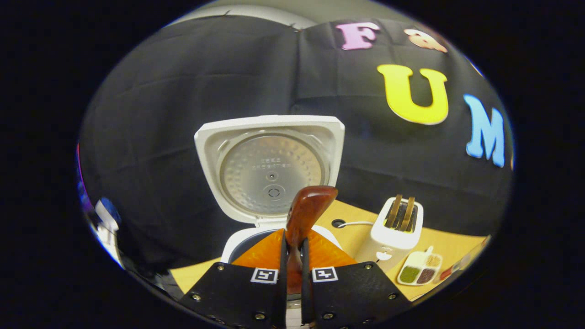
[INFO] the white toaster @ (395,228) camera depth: 25.7 centimetres.
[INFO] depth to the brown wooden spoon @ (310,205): 9.3 centimetres.
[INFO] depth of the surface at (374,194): 69.3 centimetres.
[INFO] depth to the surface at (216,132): 18.4 centimetres.
